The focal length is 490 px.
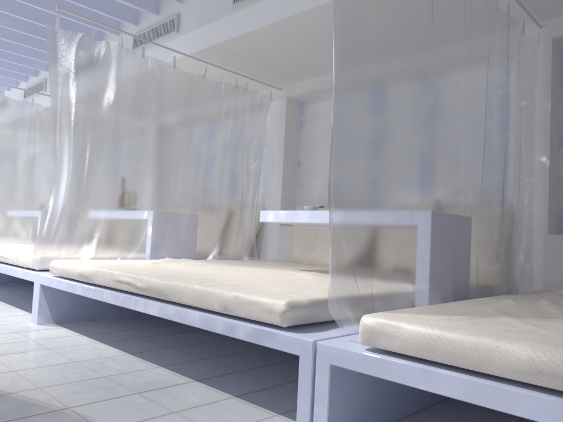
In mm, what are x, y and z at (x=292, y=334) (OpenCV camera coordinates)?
(33, 386, 1518)

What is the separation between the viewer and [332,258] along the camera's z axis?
1456mm

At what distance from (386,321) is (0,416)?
1219mm

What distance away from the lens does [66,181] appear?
3.08 metres

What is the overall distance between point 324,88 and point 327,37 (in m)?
0.80

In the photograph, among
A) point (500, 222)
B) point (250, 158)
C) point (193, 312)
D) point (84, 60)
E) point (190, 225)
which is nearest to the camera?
point (193, 312)

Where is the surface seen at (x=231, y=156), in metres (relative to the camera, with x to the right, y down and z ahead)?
(-0.42, -0.45, 4.07)

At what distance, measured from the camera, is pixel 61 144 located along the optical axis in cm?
312

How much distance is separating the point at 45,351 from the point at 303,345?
4.89 ft

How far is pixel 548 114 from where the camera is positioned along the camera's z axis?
2920mm

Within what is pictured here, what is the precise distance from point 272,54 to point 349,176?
244 centimetres

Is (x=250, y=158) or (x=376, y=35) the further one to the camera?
(x=250, y=158)

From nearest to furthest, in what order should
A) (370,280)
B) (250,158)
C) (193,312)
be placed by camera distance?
1. (370,280)
2. (193,312)
3. (250,158)

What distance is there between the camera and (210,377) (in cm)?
205

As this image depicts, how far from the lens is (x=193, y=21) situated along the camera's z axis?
3828mm

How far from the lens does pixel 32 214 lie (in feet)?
16.6

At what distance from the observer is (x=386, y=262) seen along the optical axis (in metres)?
1.75

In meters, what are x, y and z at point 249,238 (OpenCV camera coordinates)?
(-0.28, 0.24, 4.26)

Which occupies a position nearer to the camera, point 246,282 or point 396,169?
point 396,169

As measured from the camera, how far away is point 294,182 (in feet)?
14.9

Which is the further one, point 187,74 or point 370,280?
point 187,74

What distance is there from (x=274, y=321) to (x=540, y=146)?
2.21 metres

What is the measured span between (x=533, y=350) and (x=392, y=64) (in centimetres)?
111
